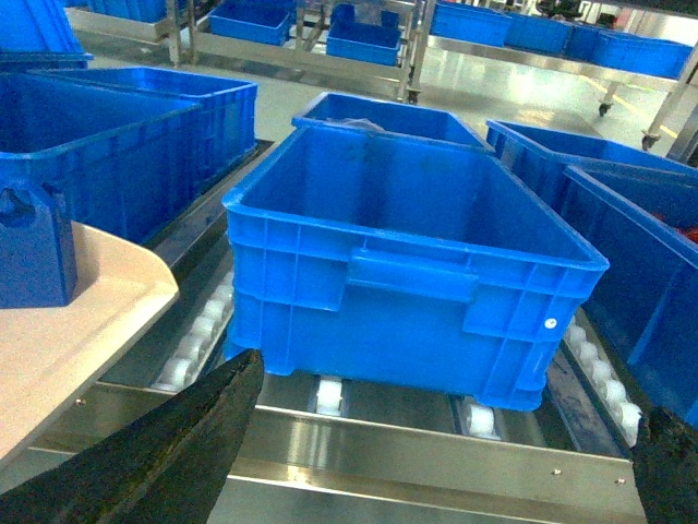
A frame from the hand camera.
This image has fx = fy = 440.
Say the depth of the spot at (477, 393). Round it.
40 cm
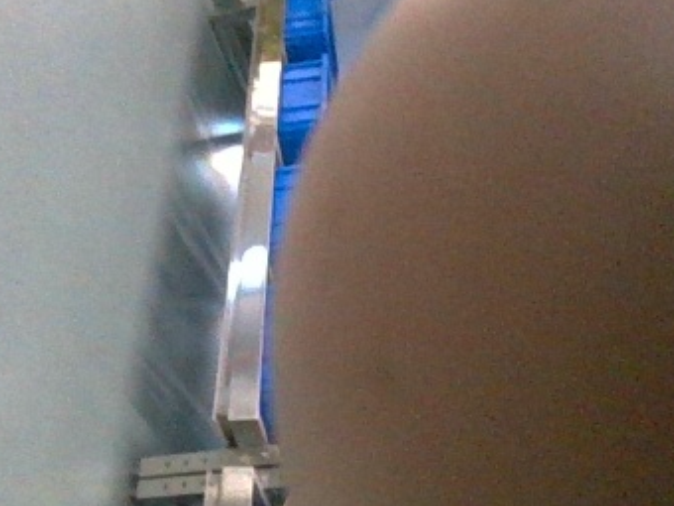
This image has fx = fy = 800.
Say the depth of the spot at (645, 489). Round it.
4 cm
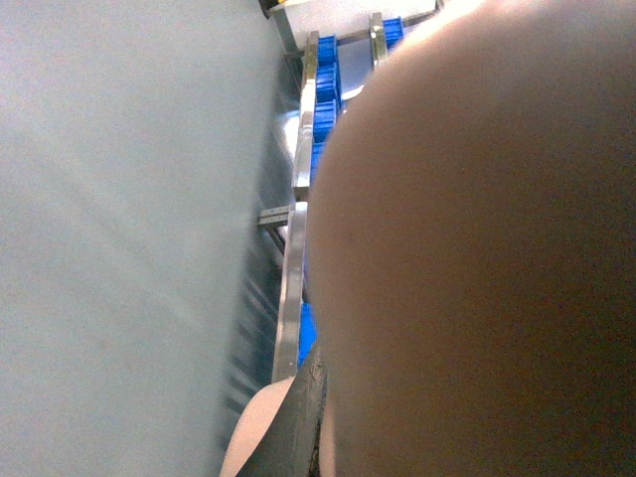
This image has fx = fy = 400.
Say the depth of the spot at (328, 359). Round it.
6 cm
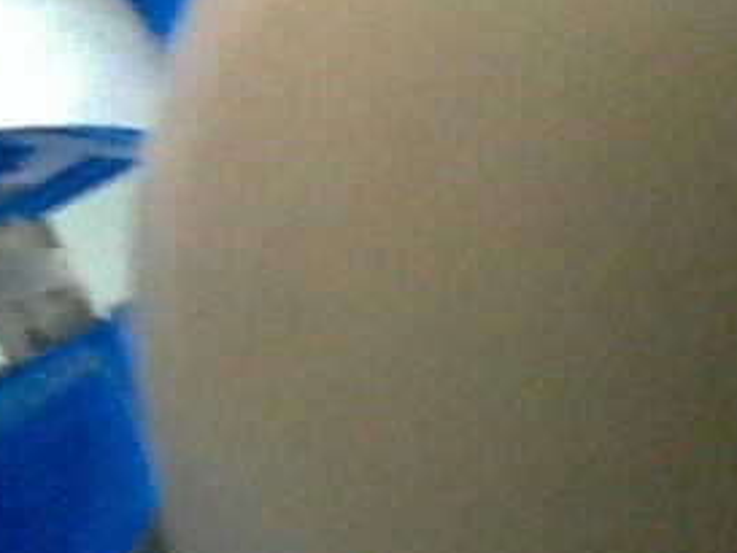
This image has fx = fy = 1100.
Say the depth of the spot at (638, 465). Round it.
5 cm
